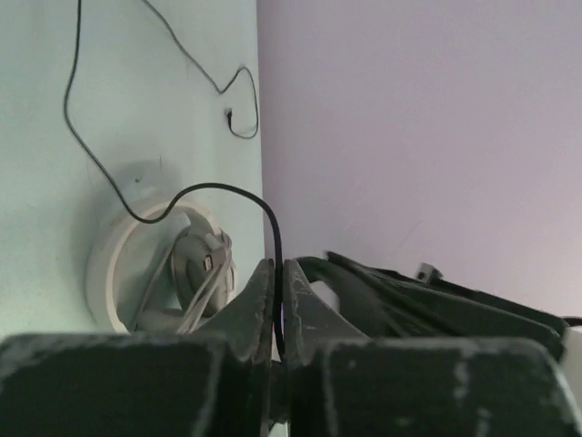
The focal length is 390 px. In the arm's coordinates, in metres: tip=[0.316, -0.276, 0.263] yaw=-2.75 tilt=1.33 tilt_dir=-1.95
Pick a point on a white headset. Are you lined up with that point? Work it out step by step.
White headset: at (203, 268)
Spot straight below the gripper: left of the image
Offset right in the image ≈ 0.256 m
Offset up in the image ≈ -0.073 m
Image right, in the arm's axes = (cos(yaw), sin(yaw)) = (cos(-2.75), sin(-2.75)) = (-0.924, -0.382)
Image up, in the arm's axes = (-sin(yaw), cos(yaw)) = (0.382, -0.924)
Move = offset right · image right + offset up · image up = 0.256 · (-0.924, -0.382) + (-0.073) · (0.382, -0.924) = (-0.264, -0.030) m
Goal = tip + move = (0.316, -0.276) + (-0.264, -0.030) = (0.052, -0.306) m
Distance to move = √((-0.264)² + (-0.030)²) = 0.266 m
Lined up (within 0.02 m)? 0.266 ≥ 0.02, so no
